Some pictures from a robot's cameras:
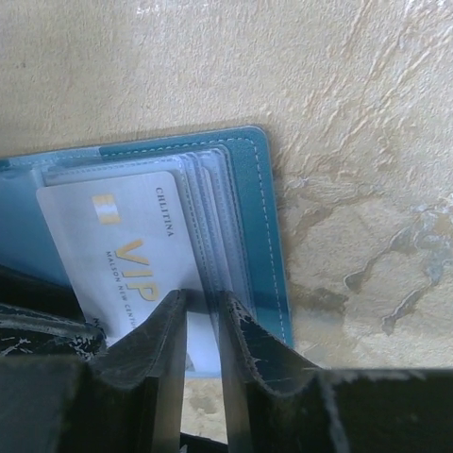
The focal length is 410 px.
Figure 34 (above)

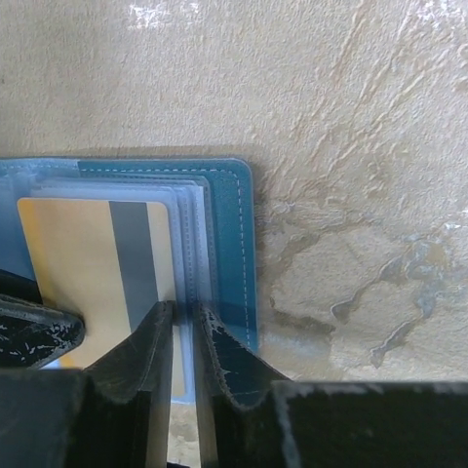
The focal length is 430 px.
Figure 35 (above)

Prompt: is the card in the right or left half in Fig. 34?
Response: left

